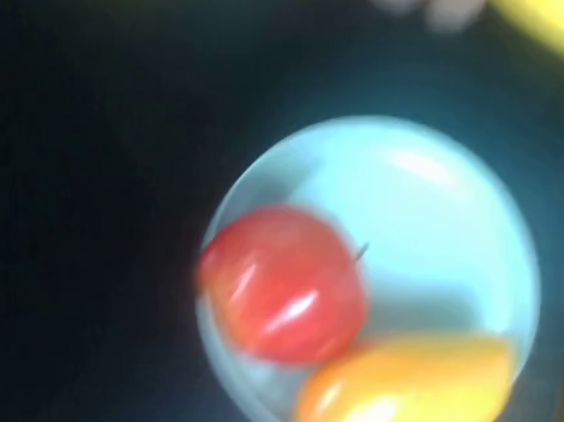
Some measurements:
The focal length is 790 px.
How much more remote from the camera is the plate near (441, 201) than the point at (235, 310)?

81 mm

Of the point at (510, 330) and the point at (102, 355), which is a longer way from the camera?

the point at (510, 330)

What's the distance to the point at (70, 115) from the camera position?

389 mm

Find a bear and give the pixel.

The camera can't see the bear from here.

